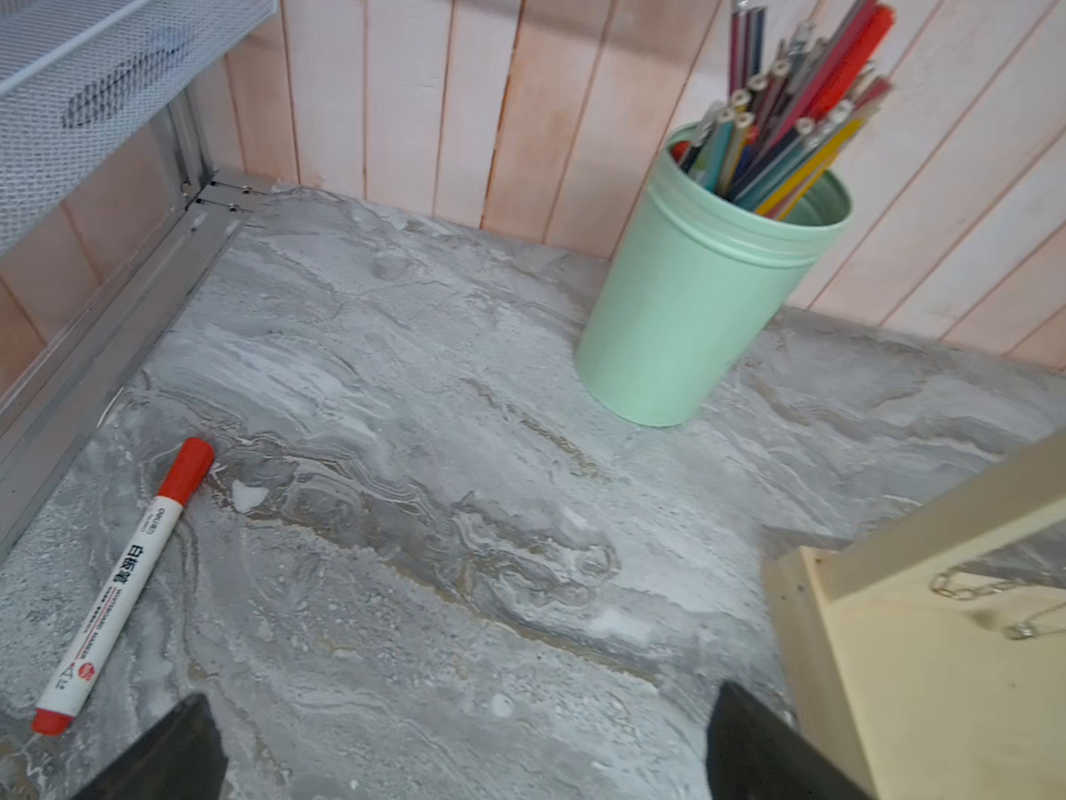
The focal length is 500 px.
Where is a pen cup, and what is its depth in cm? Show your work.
Position in the image: (709, 265)
Endpoints: (618, 249), (773, 314)
Size in pixels = √((773 − 618)² + (314 − 249)²) = 168 px
Actual size ≈ 9.5 cm
Distance from the camera = focal length × actual size / size in pixels = 500 × 9.5 / 168 = 28.3 cm
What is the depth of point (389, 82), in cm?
40.1
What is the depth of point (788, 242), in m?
0.25
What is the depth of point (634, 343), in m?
0.33
